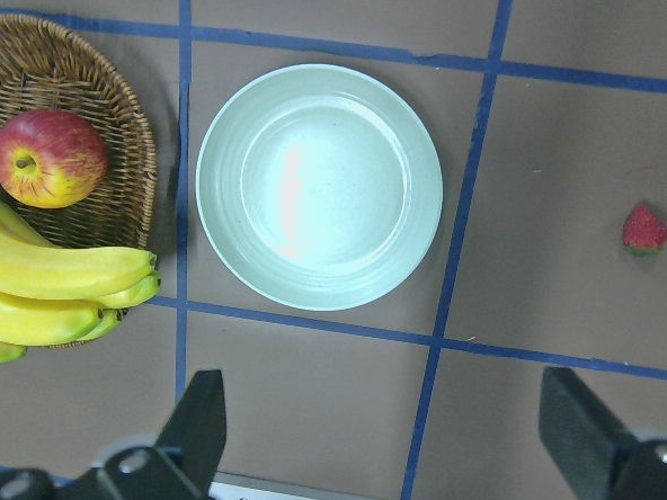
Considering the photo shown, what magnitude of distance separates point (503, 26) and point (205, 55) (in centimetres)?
22.8

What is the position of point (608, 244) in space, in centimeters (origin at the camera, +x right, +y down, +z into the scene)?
(22.6, -0.4, 42.9)

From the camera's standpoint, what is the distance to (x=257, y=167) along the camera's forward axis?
43.5 cm

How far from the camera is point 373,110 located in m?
0.40

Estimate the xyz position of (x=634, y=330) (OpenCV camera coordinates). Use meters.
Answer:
(0.261, 0.070, 0.451)

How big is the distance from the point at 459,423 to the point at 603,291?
0.596 ft

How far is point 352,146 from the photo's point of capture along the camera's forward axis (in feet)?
1.38

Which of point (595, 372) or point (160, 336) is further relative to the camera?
point (160, 336)

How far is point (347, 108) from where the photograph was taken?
0.41m

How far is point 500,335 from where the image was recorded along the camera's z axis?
0.47m

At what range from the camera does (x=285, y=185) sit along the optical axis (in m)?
0.44

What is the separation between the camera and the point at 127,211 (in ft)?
1.48

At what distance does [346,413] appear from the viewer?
1.689 feet

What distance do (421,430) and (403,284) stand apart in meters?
0.16

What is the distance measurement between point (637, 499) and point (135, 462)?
0.282 feet

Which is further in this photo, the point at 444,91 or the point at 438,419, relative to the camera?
the point at 438,419

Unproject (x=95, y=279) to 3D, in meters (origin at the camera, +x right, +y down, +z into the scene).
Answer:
(-0.172, 0.022, 0.385)

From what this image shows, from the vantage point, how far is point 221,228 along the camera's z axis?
0.44 m

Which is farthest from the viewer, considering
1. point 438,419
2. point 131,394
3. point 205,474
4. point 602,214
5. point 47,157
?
point 131,394

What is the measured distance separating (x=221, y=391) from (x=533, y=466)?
0.47 meters

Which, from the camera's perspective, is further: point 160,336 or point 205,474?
point 160,336

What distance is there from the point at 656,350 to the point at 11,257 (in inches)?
20.77

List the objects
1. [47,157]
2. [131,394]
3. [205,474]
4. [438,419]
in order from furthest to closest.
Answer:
1. [131,394]
2. [438,419]
3. [47,157]
4. [205,474]
